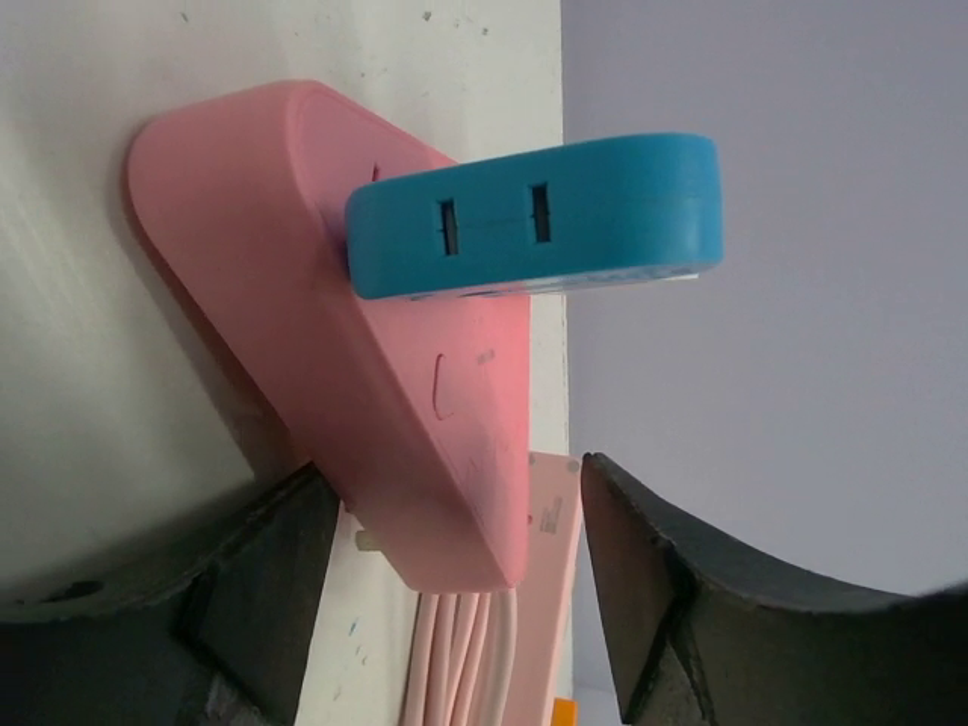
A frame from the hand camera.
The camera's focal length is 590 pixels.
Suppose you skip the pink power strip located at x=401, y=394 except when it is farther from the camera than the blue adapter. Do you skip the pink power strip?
No.

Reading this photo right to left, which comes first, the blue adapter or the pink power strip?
The blue adapter.

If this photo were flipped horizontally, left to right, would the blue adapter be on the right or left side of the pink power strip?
Left.

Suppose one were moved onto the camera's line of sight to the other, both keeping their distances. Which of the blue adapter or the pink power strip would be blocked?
The pink power strip.

